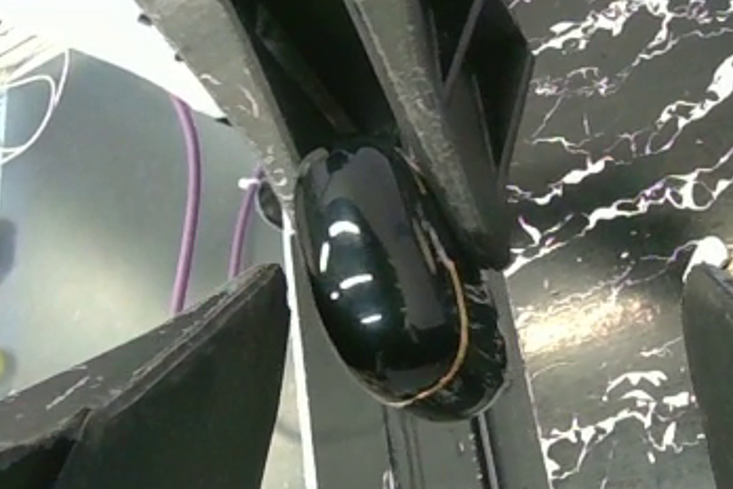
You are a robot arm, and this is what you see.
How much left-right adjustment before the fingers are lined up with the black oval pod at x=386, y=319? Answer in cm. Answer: Roughly 1.4 cm left for the black oval pod at x=386, y=319.
